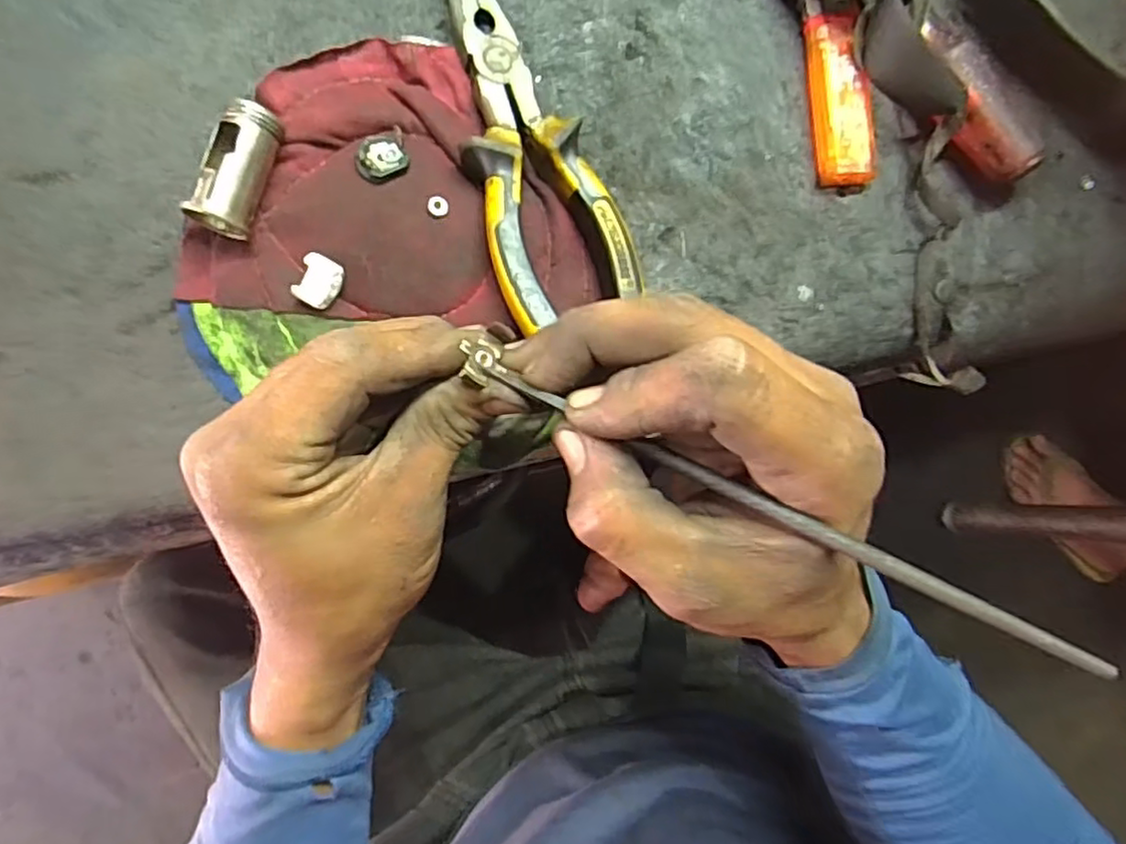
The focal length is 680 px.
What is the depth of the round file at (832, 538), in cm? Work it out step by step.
Edges: (468, 360), (1114, 676)
Physical size ≈ 19.8 cm
Apparent size = √((1114 - 468)² + (676 - 360)²) = 719 px
Distance from the camera = focal length · physical size / apparent size = 680 · 19.8 / 719 = 18.7 cm
